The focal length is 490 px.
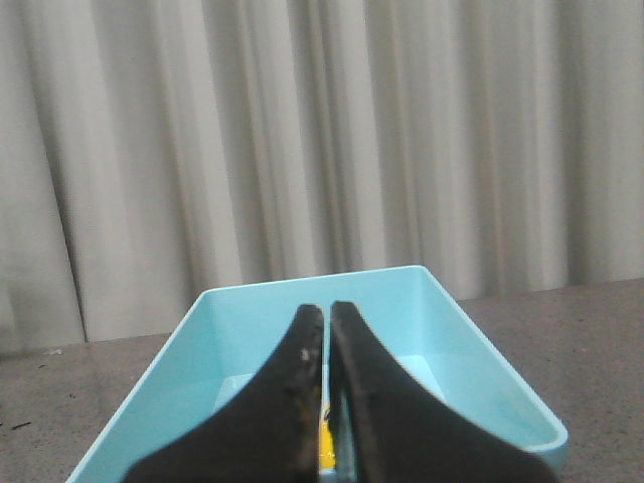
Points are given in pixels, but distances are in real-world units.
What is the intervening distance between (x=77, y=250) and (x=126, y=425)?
1.538ft

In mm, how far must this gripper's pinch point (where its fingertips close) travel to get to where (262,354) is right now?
446

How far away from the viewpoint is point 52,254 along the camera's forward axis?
69.1 cm

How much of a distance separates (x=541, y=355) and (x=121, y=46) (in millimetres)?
636

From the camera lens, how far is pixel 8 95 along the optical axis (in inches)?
25.80

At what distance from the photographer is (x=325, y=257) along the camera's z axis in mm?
719

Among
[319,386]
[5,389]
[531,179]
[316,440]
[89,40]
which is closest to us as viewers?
[316,440]

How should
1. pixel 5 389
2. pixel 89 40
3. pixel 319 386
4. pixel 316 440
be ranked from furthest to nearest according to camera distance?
pixel 89 40, pixel 5 389, pixel 319 386, pixel 316 440

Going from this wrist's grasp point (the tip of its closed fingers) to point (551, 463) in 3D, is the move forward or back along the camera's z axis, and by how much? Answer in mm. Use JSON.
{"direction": "forward", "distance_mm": 112}

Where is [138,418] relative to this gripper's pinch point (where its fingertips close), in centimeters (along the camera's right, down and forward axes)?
(-11.9, 9.4, 20.6)

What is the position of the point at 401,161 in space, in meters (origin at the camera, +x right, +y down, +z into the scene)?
(0.115, -0.087, 0.722)

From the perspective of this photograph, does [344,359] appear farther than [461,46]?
No

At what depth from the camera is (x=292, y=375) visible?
0.256 ft

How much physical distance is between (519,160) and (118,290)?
1.963 feet

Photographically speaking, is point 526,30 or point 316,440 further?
point 526,30

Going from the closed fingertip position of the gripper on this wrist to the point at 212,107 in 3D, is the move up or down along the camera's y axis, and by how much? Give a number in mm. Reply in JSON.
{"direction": "up", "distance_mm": 187}

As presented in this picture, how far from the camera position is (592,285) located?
0.731 meters

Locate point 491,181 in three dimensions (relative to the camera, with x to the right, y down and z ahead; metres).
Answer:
(0.247, -0.058, 0.727)

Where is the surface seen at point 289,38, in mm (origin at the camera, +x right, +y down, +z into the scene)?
(-45, -243, 662)

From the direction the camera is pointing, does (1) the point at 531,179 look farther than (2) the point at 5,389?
Yes

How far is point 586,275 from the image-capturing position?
743mm

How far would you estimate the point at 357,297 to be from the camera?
53.5 centimetres

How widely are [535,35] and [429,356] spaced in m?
0.453

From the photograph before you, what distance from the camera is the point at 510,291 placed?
0.740m

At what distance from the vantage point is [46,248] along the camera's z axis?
68.7 centimetres

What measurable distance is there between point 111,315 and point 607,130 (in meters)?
0.746
